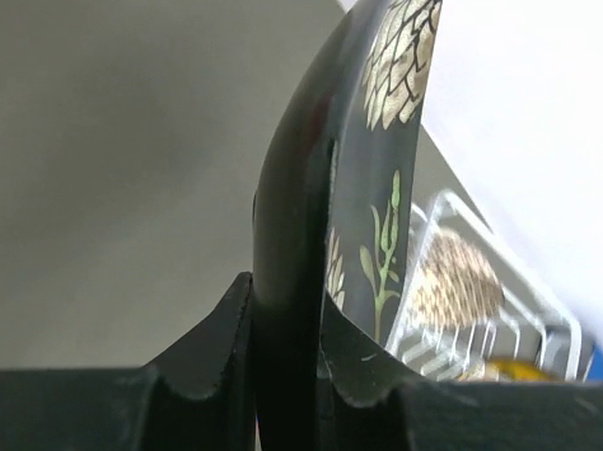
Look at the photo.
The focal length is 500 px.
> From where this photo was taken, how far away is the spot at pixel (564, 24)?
About 43.6 centimetres.
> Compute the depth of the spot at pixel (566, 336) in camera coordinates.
75.3 centimetres from the camera.
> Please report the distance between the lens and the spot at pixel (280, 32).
That's 46.3 centimetres.
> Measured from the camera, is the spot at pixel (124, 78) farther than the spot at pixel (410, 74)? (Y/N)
Y
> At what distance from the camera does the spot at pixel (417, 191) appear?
It's about 58.2 centimetres away.
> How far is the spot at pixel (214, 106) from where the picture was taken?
The spot at pixel (214, 106) sits about 41.1 centimetres away.
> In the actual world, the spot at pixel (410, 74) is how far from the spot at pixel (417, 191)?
roughly 39.0 centimetres
